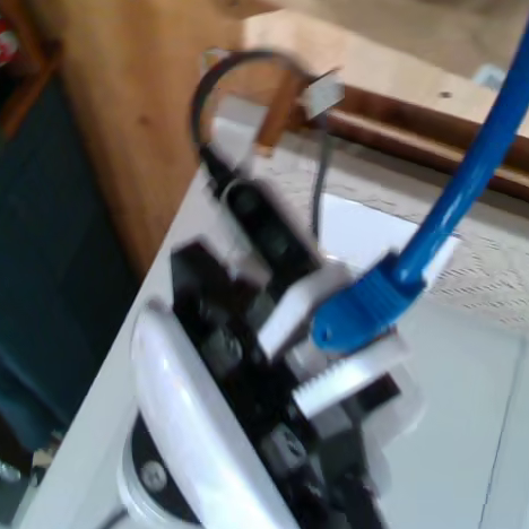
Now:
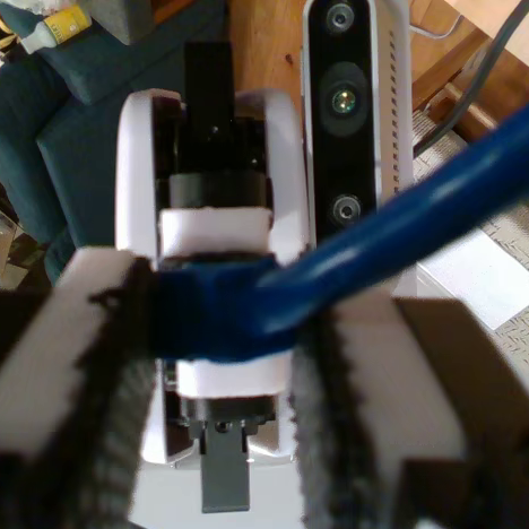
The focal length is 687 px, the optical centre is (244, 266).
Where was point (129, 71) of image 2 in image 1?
out of view
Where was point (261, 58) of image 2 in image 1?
[118, 128]
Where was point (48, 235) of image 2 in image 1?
out of view
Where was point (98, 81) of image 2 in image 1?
out of view
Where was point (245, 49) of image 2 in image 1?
[100, 125]
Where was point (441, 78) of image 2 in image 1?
[290, 94]
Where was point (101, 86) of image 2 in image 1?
out of view
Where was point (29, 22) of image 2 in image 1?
out of view
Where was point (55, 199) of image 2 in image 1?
out of view
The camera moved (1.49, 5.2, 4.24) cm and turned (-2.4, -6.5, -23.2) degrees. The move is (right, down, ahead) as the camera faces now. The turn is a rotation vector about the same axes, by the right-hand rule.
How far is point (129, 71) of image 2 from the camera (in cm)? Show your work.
Match in image 1: out of view, so can't triangulate
Depth ≈ 222.9 cm
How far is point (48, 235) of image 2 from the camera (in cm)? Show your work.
Match in image 1: out of view, so can't triangulate
Depth ≈ 261.1 cm
